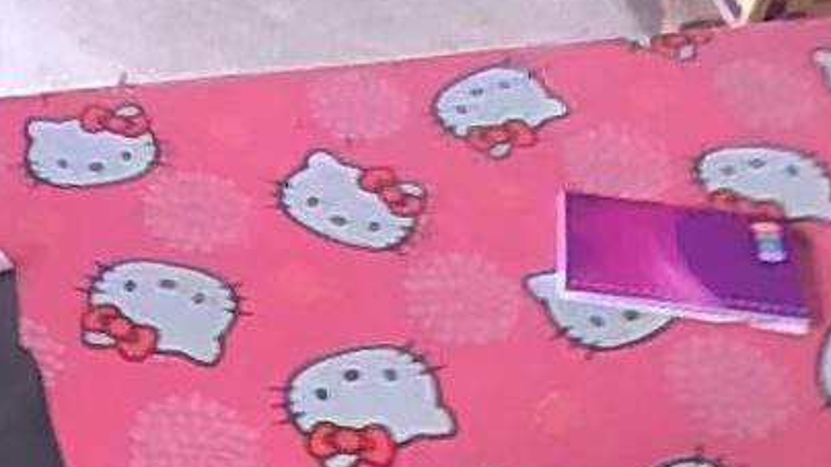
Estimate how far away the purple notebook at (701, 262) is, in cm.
73.8
